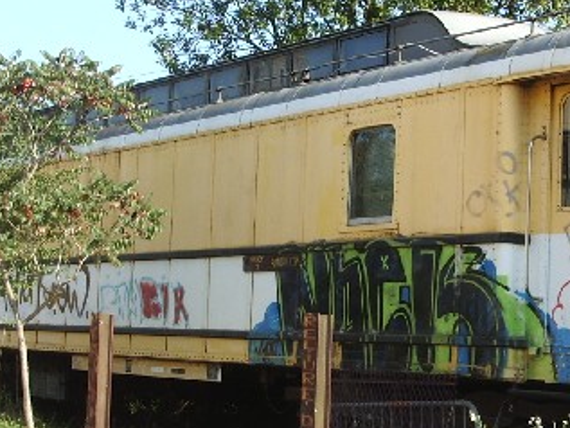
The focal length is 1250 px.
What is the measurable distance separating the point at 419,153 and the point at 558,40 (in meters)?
1.50

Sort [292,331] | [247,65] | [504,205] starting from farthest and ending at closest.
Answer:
[247,65], [292,331], [504,205]

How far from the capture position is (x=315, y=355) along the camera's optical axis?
7.24m

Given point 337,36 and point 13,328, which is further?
point 13,328

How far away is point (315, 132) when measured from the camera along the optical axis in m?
11.1

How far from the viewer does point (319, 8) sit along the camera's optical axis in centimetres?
2221

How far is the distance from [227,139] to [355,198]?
7.26ft

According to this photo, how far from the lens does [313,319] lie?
7.30m

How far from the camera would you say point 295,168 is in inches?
444

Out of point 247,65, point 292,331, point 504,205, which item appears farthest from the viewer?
point 247,65

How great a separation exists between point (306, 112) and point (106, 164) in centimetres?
384

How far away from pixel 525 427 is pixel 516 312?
87 centimetres

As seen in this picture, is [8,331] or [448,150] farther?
[8,331]

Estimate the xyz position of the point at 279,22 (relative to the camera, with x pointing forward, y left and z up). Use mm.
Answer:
(22903, 96, 3506)

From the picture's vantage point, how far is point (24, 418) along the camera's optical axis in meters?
13.5

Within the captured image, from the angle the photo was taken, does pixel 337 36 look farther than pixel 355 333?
Yes

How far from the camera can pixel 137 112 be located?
1290 cm

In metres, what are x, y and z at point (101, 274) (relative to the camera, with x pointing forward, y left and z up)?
(14.00, 2.04, -0.67)

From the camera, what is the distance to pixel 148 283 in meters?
13.2

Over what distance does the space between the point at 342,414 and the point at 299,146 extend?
255 cm

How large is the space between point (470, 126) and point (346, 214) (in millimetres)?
1565

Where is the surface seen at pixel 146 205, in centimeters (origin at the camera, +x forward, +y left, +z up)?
(1236, 136, 8)

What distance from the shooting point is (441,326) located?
372 inches
